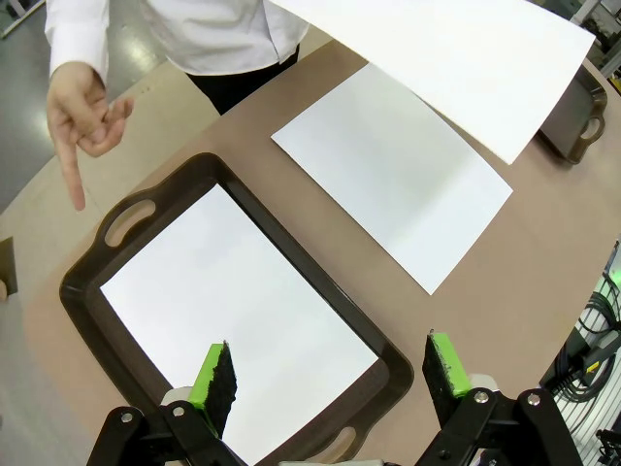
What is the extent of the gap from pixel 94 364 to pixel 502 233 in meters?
0.596

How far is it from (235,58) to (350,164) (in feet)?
0.944

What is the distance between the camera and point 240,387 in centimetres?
38.8

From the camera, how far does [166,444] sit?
0.087m

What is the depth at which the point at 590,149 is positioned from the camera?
0.493 meters

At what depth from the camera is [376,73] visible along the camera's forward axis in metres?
0.497

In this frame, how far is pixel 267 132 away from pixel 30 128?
176.4cm

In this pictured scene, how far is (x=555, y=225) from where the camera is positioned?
455 mm

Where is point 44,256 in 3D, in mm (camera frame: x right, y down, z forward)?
(-1195, 90, 1263)

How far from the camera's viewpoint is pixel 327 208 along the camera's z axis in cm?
44.5

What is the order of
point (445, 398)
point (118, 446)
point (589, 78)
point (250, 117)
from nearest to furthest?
1. point (118, 446)
2. point (445, 398)
3. point (250, 117)
4. point (589, 78)

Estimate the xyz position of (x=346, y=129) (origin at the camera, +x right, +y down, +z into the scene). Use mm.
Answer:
(53, -149, 471)

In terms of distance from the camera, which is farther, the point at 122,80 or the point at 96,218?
the point at 122,80

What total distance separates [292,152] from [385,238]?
16.6cm

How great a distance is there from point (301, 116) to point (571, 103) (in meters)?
0.529

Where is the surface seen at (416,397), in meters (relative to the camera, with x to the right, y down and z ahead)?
(0.136, 0.202, 0.395)

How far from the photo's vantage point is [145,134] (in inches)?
54.65

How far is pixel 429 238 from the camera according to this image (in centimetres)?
44.2

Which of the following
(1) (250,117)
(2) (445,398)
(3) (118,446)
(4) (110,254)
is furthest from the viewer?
(1) (250,117)

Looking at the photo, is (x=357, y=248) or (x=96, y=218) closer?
(x=357, y=248)

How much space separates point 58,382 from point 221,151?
1.346 ft

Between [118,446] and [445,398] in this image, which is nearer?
[118,446]

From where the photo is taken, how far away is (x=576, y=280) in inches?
17.22
